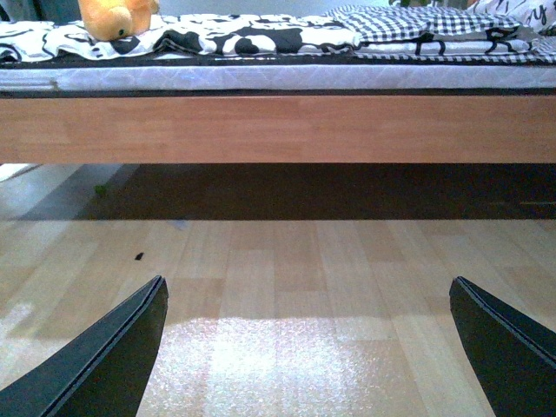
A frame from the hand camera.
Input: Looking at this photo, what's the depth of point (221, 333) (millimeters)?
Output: 758
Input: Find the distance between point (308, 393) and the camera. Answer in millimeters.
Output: 627
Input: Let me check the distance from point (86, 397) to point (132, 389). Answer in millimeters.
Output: 18
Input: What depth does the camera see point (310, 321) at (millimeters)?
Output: 786
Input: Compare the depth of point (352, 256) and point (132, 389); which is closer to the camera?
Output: point (132, 389)
